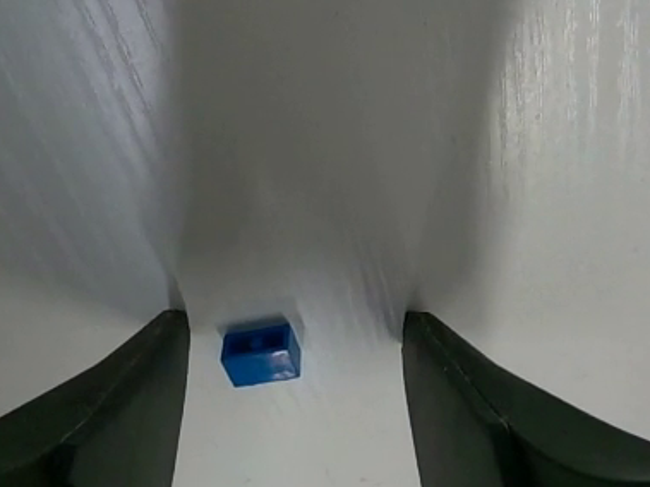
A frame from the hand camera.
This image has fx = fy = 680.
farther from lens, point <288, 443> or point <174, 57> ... point <288, 443>
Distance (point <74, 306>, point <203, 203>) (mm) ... 42
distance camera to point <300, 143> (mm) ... 121
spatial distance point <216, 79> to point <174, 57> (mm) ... 8
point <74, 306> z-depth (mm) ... 147
